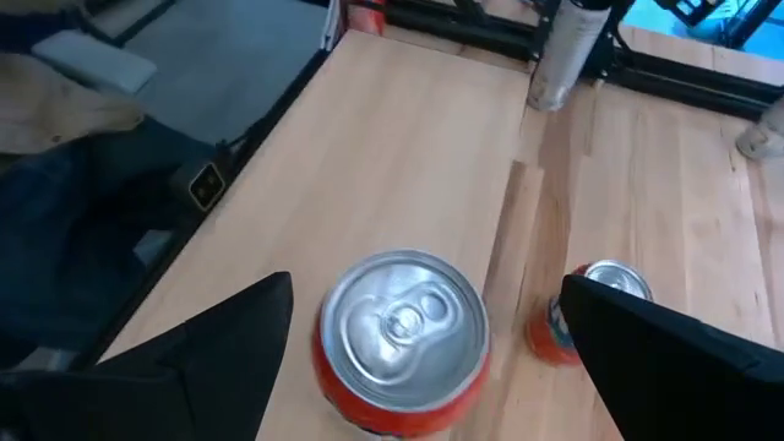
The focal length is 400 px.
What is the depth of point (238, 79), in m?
1.806
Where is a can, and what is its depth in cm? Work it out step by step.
Location: (401, 331)
Endpoints: (312, 343), (489, 343)
Size in pixels = 489 − 312 = 177 px
Actual size ≈ 5.9 cm
Depth = focal length × actual size / size in pixels = 400 × 5.9 / 177 = 13.3 cm
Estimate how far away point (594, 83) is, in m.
0.627
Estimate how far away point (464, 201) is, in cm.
30.6
